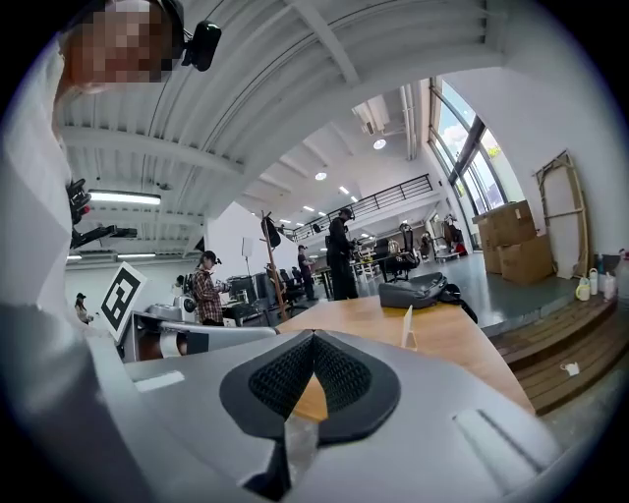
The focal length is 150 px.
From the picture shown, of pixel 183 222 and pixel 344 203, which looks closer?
pixel 183 222

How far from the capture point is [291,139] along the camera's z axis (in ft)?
5.069

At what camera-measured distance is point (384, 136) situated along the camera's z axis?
13.727 ft

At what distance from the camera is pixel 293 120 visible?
4.540 ft

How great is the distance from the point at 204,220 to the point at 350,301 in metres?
3.368

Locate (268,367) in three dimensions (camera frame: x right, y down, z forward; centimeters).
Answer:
(-2.1, 5.3, 5.9)

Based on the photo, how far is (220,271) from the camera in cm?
278.3

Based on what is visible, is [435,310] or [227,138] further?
[227,138]

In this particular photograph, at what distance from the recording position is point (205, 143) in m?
1.389

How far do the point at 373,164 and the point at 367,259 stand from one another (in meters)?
5.243

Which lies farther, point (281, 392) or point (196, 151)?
point (196, 151)

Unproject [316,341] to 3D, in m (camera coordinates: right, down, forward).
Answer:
(0.002, 0.060, 0.096)

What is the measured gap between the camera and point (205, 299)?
153.3 centimetres

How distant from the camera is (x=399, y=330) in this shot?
49.0cm

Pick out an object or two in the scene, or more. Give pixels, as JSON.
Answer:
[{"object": "card stand", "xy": [408, 329]}]

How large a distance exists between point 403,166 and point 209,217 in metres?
6.925

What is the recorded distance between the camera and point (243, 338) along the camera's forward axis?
103 millimetres

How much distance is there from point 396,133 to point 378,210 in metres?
3.092
